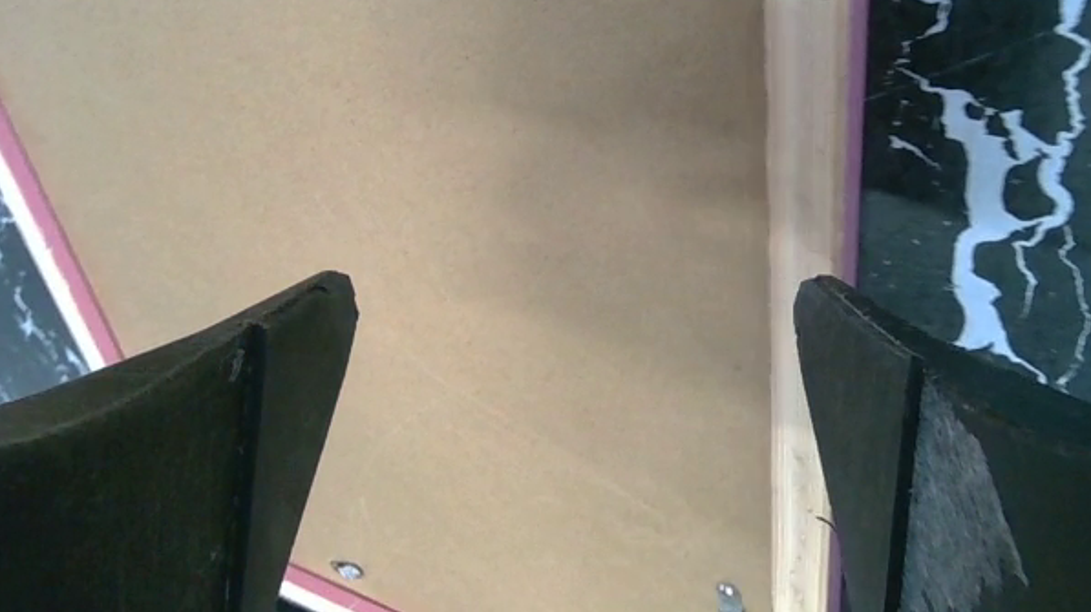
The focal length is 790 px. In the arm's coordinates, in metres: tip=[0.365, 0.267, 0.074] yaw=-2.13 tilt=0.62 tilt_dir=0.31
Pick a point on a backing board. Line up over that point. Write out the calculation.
Backing board: pixel (386, 28)
Going straight down, the gripper lands at: (683, 181)
Offset right in the picture ≈ -0.085 m
Offset up in the picture ≈ 0.027 m
Picture right, in the arm's axes = (cos(yaw), sin(yaw)) = (cos(-2.13), sin(-2.13)) = (-0.531, -0.848)
Picture up, in the arm's axes = (-sin(yaw), cos(yaw)) = (0.848, -0.531)
Move = offset right * picture right + offset up * picture up = -0.085 * (-0.531, -0.848) + 0.027 * (0.848, -0.531) = (0.068, 0.058) m
Target = tip + move = (0.365, 0.267) + (0.068, 0.058) = (0.433, 0.325) m
Distance to move = sqrt(0.068^2 + 0.058^2) = 0.089 m
Already lined up (within 0.02 m)? 0.089 >= 0.02, so no
